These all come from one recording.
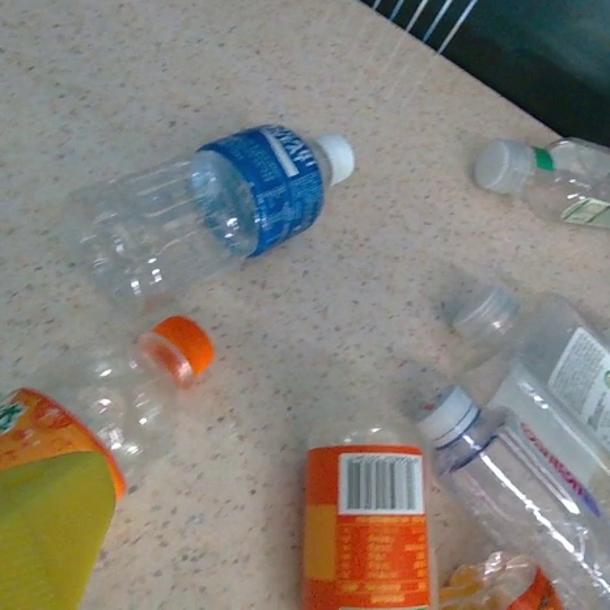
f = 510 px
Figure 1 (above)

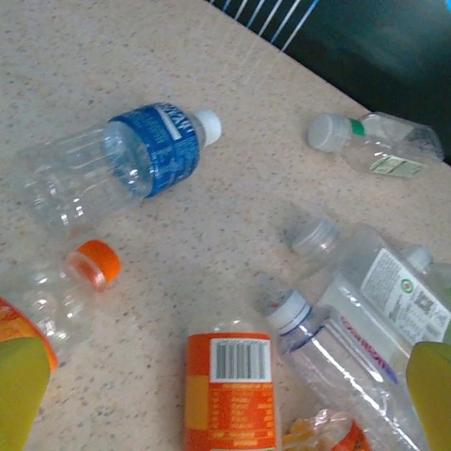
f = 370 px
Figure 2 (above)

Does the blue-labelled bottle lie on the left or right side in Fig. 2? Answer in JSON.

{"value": "left"}

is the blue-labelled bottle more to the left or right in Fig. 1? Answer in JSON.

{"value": "left"}

